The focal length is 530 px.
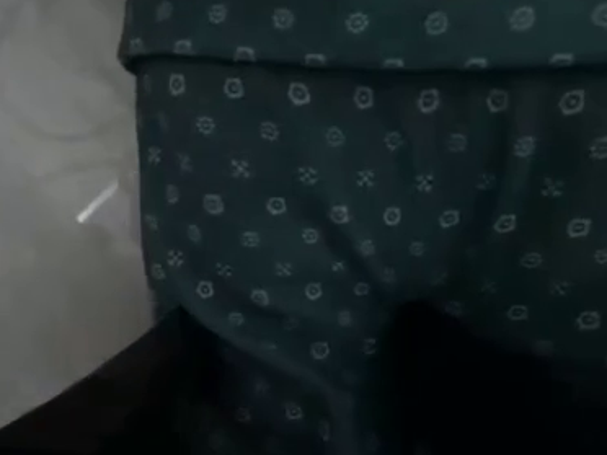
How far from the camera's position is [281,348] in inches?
3.76

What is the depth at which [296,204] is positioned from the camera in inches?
3.69

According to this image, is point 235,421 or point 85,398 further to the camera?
point 235,421

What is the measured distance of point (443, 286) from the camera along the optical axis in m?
0.099

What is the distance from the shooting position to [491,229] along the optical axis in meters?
0.096

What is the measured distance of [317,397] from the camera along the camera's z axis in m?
0.096

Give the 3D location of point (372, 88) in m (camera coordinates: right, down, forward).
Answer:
(0.012, -0.024, 0.093)

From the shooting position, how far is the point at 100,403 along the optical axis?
0.061m

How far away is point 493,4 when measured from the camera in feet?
0.291

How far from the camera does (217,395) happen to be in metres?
0.100

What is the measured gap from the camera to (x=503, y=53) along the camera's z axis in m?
0.089

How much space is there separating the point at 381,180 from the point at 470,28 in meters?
0.028

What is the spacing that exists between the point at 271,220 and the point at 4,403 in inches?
2.52

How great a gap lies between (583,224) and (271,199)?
5.2 cm

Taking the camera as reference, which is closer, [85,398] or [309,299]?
[85,398]

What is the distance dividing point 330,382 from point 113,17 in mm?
80

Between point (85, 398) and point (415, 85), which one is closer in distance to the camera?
point (85, 398)

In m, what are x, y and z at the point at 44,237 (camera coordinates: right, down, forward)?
(-0.050, 0.002, 0.097)

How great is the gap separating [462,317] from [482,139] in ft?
0.104

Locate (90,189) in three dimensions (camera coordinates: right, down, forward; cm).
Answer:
(-4.1, -0.7, 9.8)
